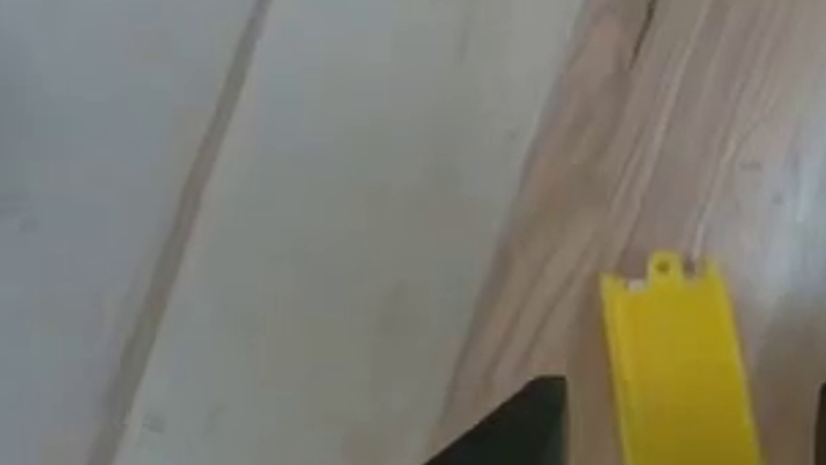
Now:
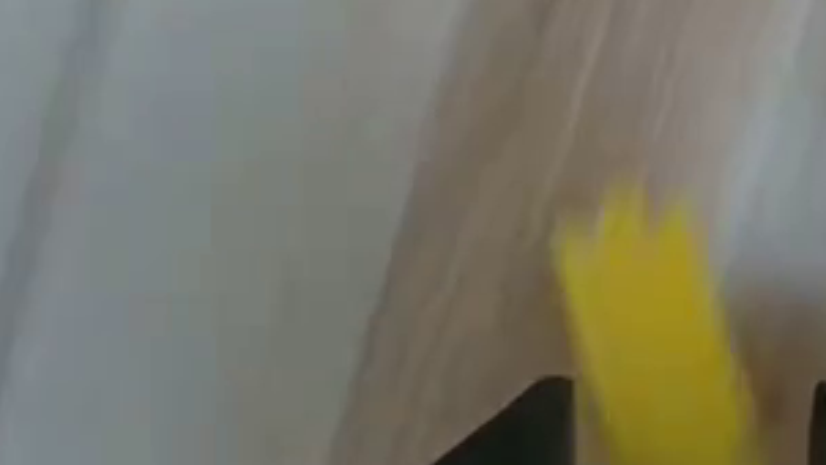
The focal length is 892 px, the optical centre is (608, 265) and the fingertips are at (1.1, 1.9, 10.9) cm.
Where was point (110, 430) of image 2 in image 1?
[228, 437]
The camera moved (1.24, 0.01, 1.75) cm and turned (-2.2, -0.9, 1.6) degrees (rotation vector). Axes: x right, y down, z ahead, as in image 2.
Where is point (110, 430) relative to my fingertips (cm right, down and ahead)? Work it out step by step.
In image 1: (228, 437)
Lens distortion: small
With the camera's turn undone = (228, 437) rotated by (2.2, 0.9, -1.6) degrees = (251, 411)
Parallax in x = 251 − 110 = 141 px
Pixels from centre = 251 − 608 = -357 px
Depth = (focal length × move right − pixels from centre × move ahead) ÷ parallax = (892 × 1.24 − (-357) × 1.75) ÷ 141 = (1106.08 − (-624.75)) ÷ 141 = 1730.83 ÷ 141 = 12.3 cm
Right of the camera = (x − centre x) × depth ÷ focal length = (110 − 608) × 12.3 ÷ 892 = -6.9 cm
Down from the camera = (y − centre y) × depth ÷ focal length = (430 − 265) × 12.3 ÷ 892 = 2.3 cm
Offset = (right, down, depth) − fingertips = (-6.9, 2.3, 12.3) − (1.1, 1.9, 10.9) = (-8.0, 0.4, 1.4) cm
Would the fingertips close on that exact spot? no
